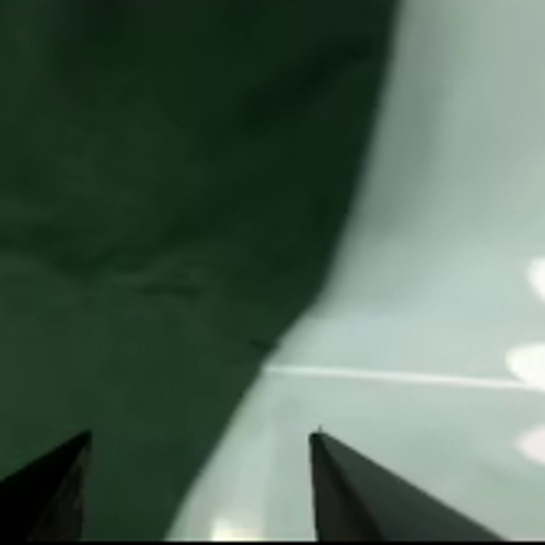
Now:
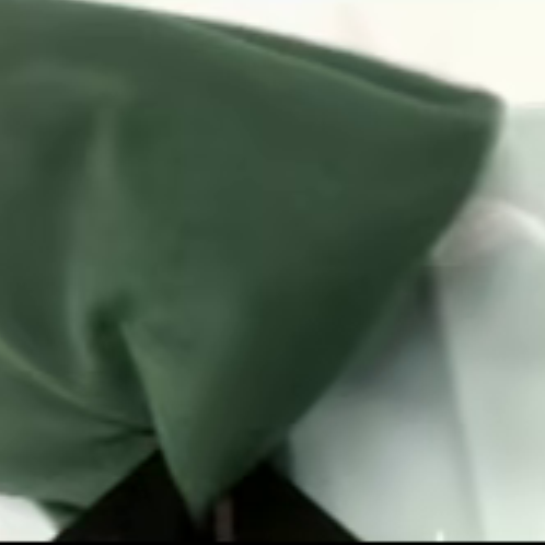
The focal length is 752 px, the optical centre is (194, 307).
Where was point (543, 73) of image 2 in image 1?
out of view
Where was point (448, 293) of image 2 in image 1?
out of view
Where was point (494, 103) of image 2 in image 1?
out of view
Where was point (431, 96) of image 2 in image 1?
out of view
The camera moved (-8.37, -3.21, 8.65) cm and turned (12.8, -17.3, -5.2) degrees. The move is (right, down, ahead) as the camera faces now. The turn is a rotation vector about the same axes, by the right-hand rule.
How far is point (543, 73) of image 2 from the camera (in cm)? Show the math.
Match in image 1: out of view, so can't triangulate
Estimated depth ≈ 12.6 cm
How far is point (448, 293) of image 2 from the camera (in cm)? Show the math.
Match in image 1: out of view, so can't triangulate
Estimated depth ≈ 15.5 cm
